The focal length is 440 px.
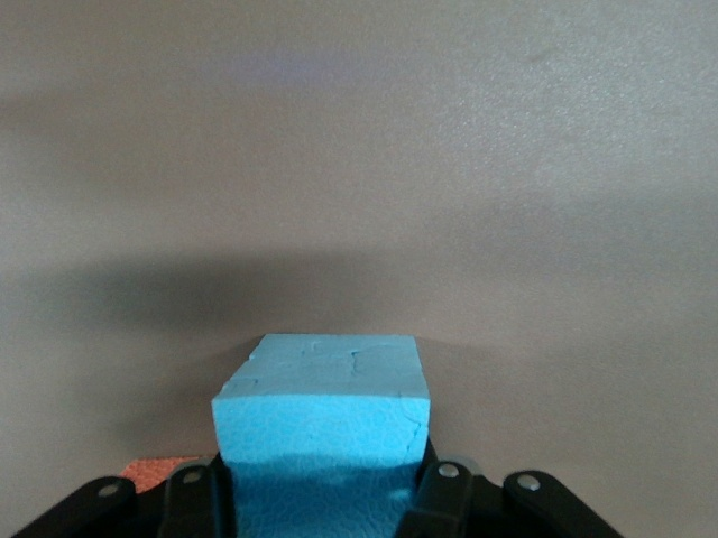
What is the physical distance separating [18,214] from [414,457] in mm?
178

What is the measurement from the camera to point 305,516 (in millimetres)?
115

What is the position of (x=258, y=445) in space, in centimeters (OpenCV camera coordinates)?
(-2.7, 4.5, 11.2)

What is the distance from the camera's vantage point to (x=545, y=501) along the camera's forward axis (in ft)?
0.32

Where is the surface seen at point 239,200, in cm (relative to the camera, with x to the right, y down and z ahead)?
(-4.6, -2.7, 16.5)

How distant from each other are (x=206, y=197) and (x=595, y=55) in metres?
0.15

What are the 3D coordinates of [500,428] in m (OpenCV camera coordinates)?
(0.056, 0.064, 0.175)

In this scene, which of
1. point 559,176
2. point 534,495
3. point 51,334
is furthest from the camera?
point 51,334

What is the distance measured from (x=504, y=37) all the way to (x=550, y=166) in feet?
0.16

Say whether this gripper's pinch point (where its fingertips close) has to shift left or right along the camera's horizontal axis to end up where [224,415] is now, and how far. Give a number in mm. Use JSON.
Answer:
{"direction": "left", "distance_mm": 24}

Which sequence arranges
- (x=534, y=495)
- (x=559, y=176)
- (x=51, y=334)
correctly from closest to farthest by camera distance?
(x=534, y=495) → (x=559, y=176) → (x=51, y=334)

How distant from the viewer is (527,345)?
6.64 inches

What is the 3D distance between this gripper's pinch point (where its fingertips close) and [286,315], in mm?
46

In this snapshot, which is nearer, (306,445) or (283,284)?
(306,445)

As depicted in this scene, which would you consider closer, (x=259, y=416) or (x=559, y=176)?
(x=259, y=416)

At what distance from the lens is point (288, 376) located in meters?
0.12

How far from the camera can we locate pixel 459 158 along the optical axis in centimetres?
15.9

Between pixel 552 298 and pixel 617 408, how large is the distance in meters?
0.05

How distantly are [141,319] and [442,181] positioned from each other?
132mm

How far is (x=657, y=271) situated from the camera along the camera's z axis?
0.16 metres

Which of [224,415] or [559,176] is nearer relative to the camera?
[224,415]

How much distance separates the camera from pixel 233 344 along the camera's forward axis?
0.569ft

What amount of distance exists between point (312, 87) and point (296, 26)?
0.87 inches

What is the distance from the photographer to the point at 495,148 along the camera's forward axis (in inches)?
6.21

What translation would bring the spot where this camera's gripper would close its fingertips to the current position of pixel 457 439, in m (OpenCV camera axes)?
(0.050, 0.009, 0.013)

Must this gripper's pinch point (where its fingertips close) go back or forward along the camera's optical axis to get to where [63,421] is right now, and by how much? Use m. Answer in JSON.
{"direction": "forward", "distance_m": 0.023}

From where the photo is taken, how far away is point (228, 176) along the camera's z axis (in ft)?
0.54
